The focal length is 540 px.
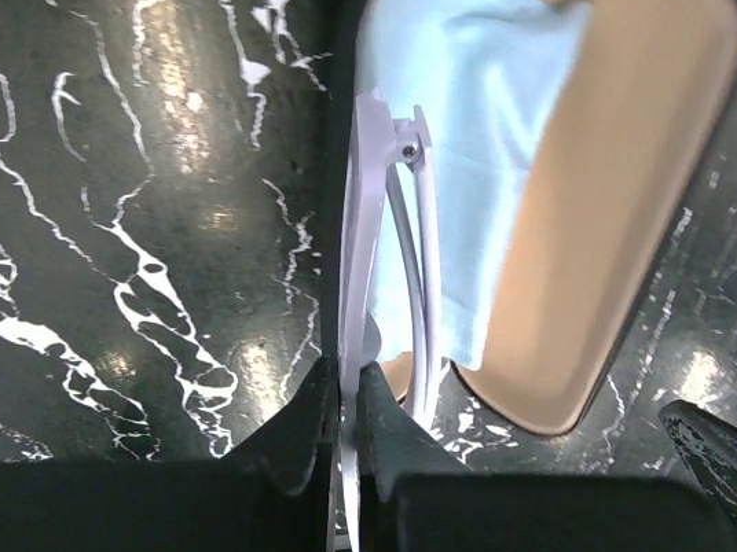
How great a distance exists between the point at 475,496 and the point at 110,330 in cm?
21.2

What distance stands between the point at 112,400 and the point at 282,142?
14.6 centimetres

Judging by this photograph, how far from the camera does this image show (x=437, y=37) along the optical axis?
0.495 ft

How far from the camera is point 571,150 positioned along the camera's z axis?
0.17m

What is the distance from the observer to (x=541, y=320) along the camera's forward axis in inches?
8.42

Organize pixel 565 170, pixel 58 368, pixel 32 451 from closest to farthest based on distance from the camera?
pixel 565 170 → pixel 58 368 → pixel 32 451

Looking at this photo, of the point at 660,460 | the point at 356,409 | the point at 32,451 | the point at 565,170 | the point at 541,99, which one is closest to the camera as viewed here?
the point at 356,409

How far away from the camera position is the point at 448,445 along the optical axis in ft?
0.92

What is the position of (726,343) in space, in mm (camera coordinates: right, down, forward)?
(170, 32, 255)

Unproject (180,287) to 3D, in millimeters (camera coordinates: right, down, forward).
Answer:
(-73, 5, 205)

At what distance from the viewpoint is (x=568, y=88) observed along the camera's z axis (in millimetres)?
163

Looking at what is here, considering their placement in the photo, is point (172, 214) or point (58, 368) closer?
point (172, 214)

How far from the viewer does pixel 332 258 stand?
8.07 inches

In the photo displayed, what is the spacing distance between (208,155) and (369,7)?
6.8 cm

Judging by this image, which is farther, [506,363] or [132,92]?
[506,363]

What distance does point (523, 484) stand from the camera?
0.109ft

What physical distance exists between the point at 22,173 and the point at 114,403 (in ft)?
0.37

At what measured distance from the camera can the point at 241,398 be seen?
24.3 centimetres

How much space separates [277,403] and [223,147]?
0.12m

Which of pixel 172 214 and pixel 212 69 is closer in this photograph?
pixel 212 69

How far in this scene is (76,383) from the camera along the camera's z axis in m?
0.23

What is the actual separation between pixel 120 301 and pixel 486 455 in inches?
7.88

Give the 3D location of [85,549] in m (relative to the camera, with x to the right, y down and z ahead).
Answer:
(-0.016, 0.016, 0.030)
